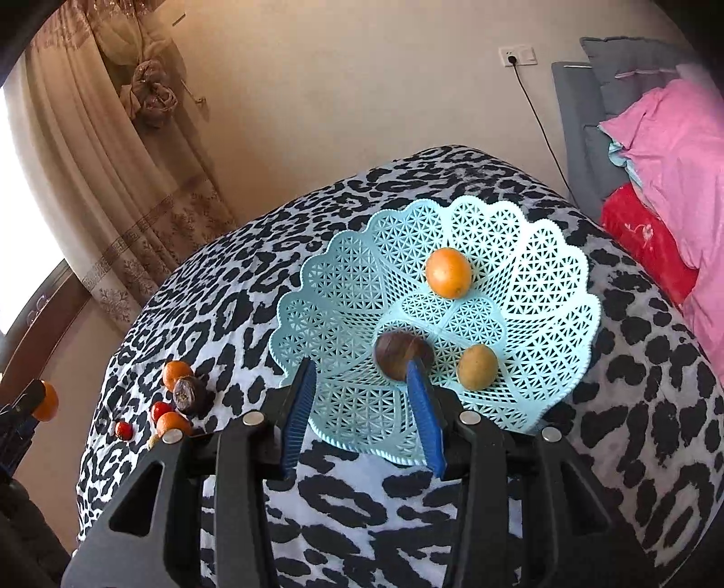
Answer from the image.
Q1. Estimate how far from the lens pixel (559, 155) is. (in centimeters) Just the number.
A1. 93.8

Q2. nearer the camera? pixel (460, 295) or pixel (128, 215)
A2. pixel (460, 295)

Q3. For this image, determine the depth of pixel (587, 398). (in centimeters) Just the number.
A3. 12.1

Q4. Pixel (559, 424) vs pixel (198, 277), which is nearer the lens?
A4. pixel (559, 424)

Q5. What distance separates pixel (198, 277) from pixel (559, 155) (centimeters)? Just the number.
A5. 149.0

